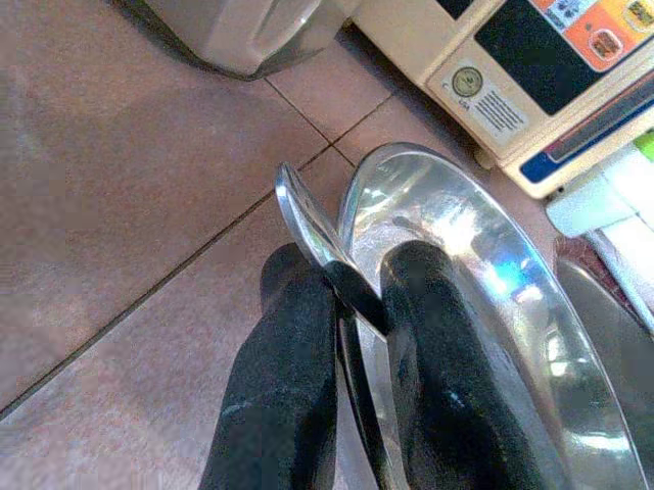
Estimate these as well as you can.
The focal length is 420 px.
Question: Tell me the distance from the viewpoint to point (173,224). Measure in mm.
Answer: Approx. 144 mm.

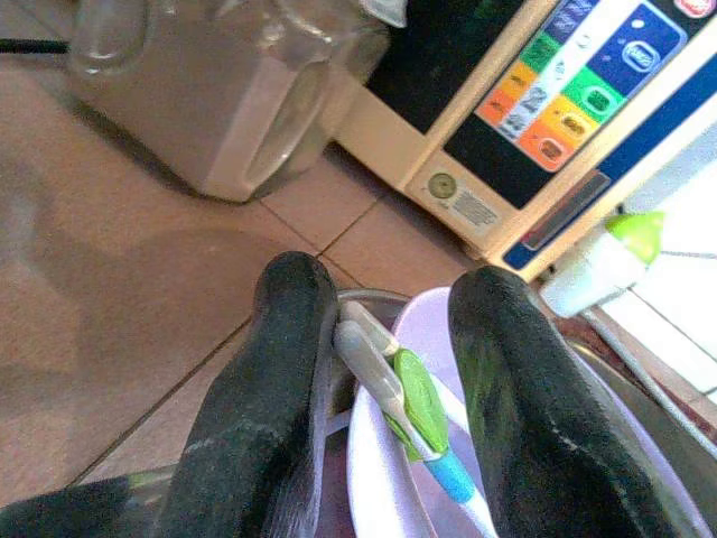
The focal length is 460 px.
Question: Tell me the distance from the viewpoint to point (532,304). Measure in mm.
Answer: Approx. 83 mm.

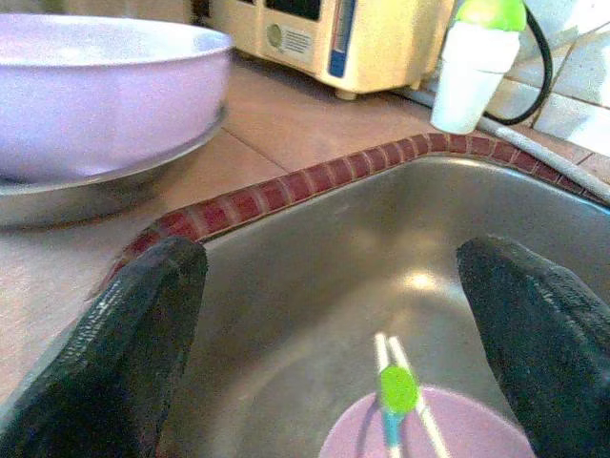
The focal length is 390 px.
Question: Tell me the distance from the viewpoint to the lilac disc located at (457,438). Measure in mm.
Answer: Approx. 222 mm.

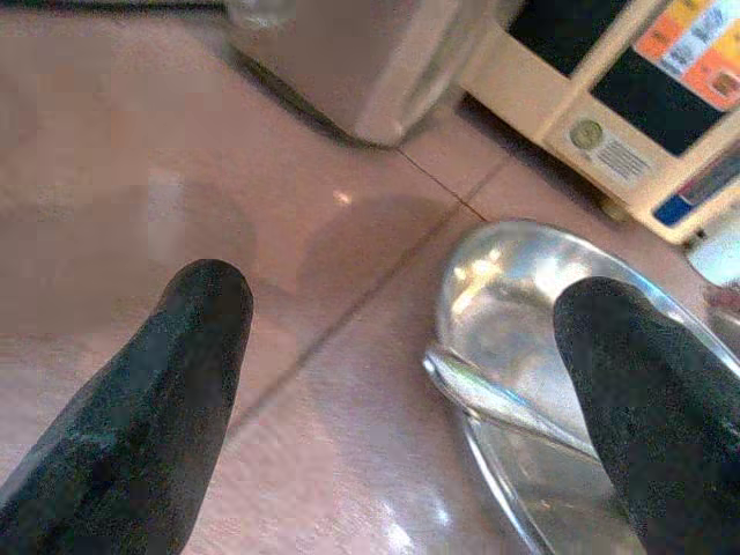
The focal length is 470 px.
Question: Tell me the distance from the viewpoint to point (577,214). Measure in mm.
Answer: Approx. 328 mm.

